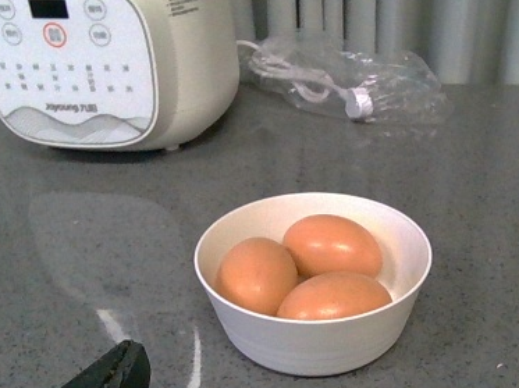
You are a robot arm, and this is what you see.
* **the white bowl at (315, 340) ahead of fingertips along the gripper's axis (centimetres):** 11
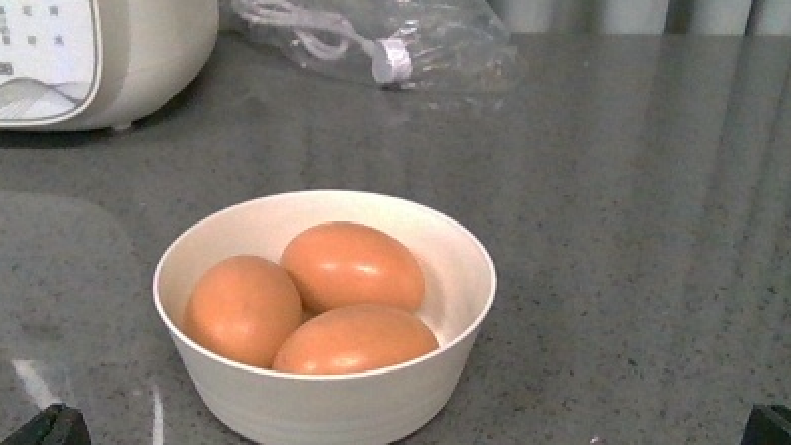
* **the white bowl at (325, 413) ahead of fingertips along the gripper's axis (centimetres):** 11
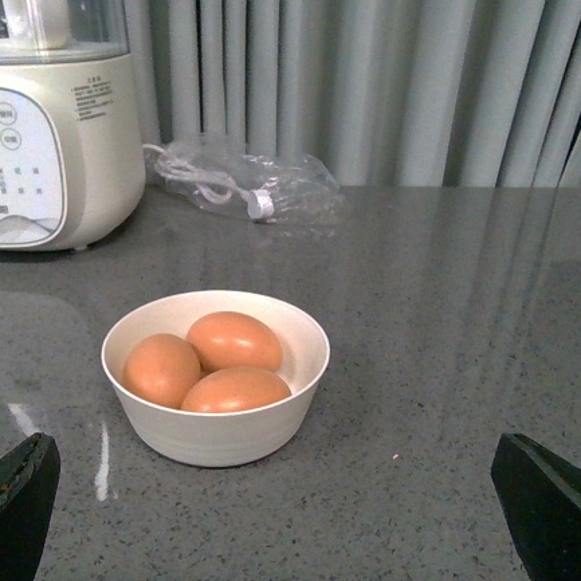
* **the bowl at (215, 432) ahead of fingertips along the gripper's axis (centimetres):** 11
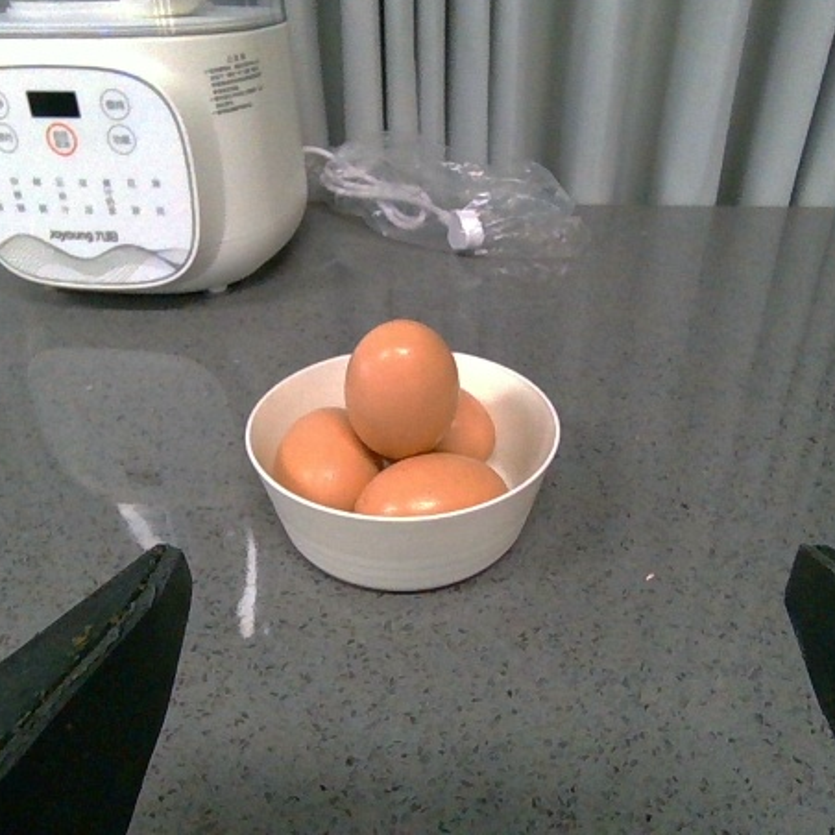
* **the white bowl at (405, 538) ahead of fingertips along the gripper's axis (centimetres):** 11
